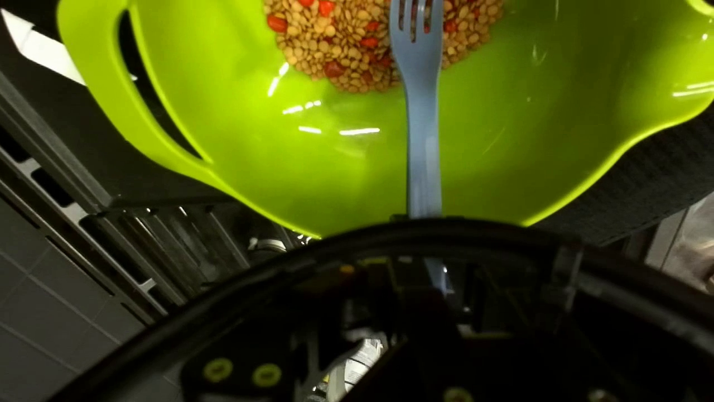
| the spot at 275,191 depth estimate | 21.3 cm |
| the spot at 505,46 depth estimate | 20.2 cm |
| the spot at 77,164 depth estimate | 35.2 cm |
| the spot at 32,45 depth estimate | 24.5 cm |
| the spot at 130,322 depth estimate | 52.3 cm |
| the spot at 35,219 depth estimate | 39.5 cm |
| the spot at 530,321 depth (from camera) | 9.2 cm |
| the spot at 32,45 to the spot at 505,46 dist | 27.2 cm |
